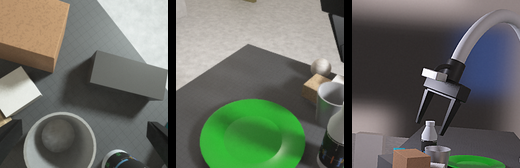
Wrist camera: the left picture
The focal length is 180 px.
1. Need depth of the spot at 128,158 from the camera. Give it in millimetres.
approximately 246 millimetres
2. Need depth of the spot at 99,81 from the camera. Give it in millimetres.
approximately 259 millimetres
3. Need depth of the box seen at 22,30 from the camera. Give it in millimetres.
approximately 191 millimetres
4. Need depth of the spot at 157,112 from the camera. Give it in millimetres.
approximately 312 millimetres
